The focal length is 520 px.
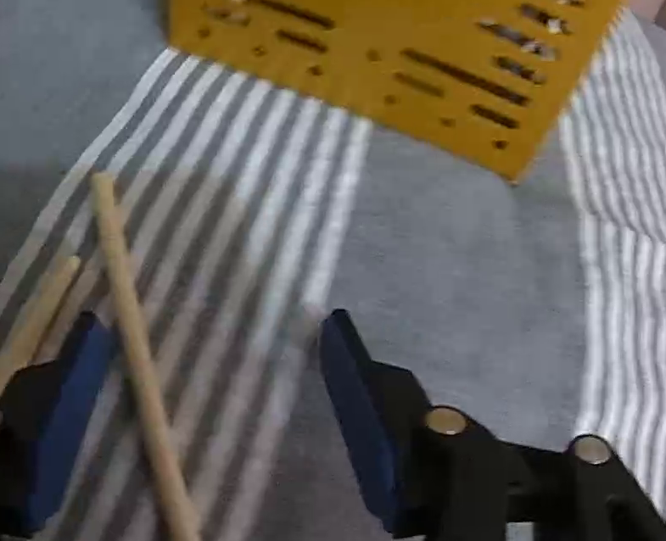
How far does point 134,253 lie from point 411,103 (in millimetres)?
113

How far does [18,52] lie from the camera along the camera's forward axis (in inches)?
6.40

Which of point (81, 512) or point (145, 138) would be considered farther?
point (145, 138)

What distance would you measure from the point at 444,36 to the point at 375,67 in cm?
2.9

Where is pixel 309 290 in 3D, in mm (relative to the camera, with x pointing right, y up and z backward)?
(-7, -6, -148)

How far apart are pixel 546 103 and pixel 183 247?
0.443 ft

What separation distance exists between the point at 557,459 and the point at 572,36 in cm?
13.1

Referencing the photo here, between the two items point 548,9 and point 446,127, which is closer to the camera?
point 548,9

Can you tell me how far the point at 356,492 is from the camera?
12.4 cm

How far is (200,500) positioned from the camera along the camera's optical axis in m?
0.113

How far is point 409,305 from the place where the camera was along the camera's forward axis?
6.07 inches

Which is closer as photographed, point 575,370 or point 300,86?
point 575,370

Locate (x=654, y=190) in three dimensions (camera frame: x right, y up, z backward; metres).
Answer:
(0.160, 0.030, -0.219)

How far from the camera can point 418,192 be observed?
0.584 feet

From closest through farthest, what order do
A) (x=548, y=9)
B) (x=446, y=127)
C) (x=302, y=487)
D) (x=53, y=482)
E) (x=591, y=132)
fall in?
(x=53, y=482) → (x=302, y=487) → (x=548, y=9) → (x=446, y=127) → (x=591, y=132)

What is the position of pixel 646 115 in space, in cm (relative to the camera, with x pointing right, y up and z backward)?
(18.5, 7.6, -25.2)

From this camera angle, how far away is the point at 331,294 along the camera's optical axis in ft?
0.490

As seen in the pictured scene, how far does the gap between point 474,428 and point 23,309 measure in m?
0.113

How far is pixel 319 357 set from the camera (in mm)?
135

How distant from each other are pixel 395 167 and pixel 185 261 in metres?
0.082

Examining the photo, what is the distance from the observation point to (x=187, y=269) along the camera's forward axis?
0.141 meters

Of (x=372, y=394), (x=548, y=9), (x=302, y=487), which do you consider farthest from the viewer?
(x=548, y=9)

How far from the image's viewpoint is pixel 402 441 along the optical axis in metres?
0.086
